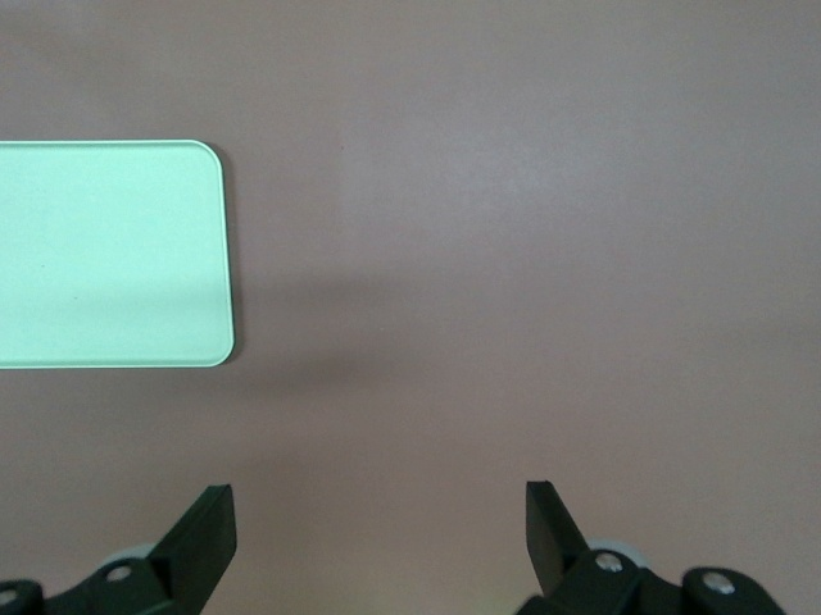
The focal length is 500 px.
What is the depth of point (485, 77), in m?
0.553
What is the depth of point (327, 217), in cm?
58.1
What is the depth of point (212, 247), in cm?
58.3
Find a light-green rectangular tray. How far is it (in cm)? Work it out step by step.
Pixel: (116, 281)
Endpoints: (116, 141), (116, 367)
Size in the image = 367 - 141 = 226 px
True size ≈ 26.9 cm
Distance = focal length * true size / size in the image = 500 * 26.9 / 226 = 59.5 cm
